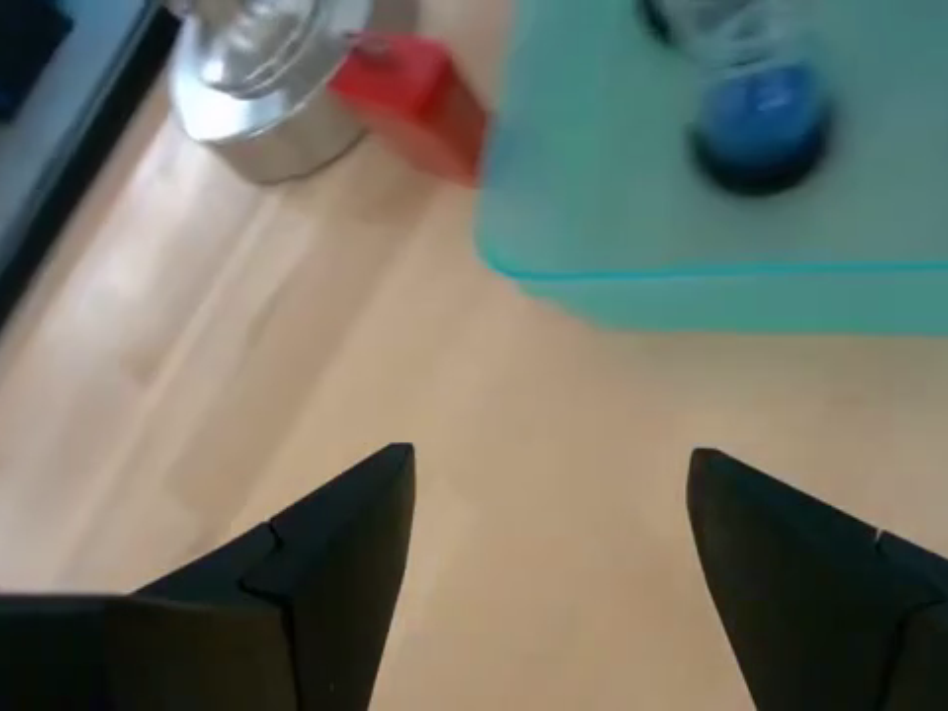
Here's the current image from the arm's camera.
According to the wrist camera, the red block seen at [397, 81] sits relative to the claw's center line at 7.1 cm up.
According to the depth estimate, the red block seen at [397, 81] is 22.3 cm from the camera.
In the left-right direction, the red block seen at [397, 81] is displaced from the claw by 4.3 cm to the left.
